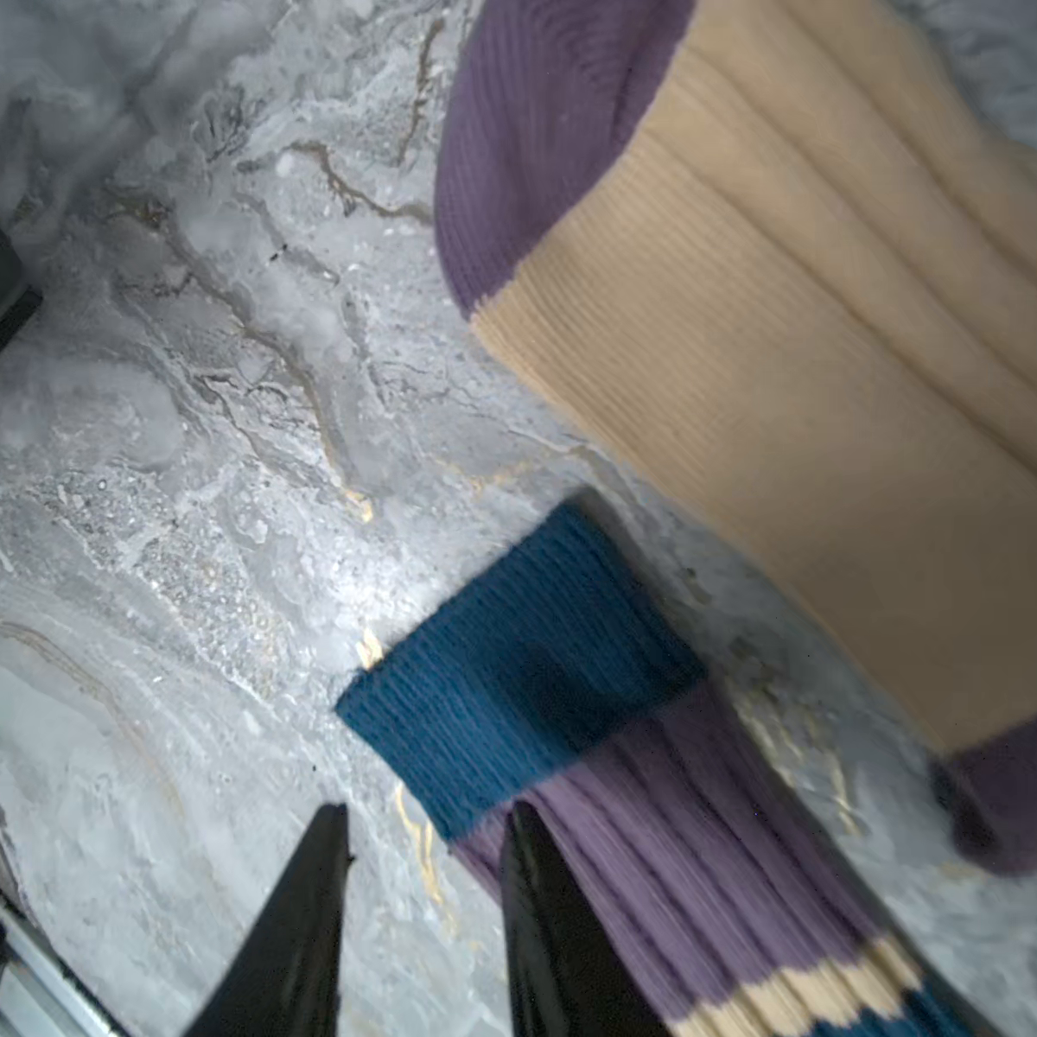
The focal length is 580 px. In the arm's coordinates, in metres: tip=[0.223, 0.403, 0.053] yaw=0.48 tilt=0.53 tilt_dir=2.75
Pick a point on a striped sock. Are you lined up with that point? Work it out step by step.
Striped sock: pixel (681, 813)
Where the gripper would land: (502, 731)
Gap right in the picture ~ 0.038 m
Gap up in the picture ~ -0.011 m
Picture right, in the arm's axes = (cos(yaw), sin(yaw)) = (cos(0.48), sin(0.48)) = (0.887, 0.462)
Picture up, in the arm's axes = (-sin(yaw), cos(yaw)) = (-0.462, 0.887)
Move = gap right * picture right + gap up * picture up = 0.038 * (0.887, 0.462) + (-0.011) * (-0.462, 0.887) = (0.039, 0.008) m
New position = tip + move = (0.223, 0.403) + (0.039, 0.008) = (0.262, 0.411) m
Length of the move = sqrt(0.039**2 + 0.008**2) = 0.040 m
Lined up (within 0.02 m)? 0.040 >= 0.02, so no
